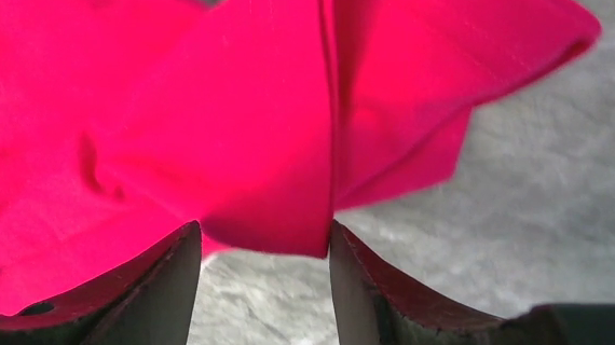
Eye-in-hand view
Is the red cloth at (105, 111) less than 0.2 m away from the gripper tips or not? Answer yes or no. yes
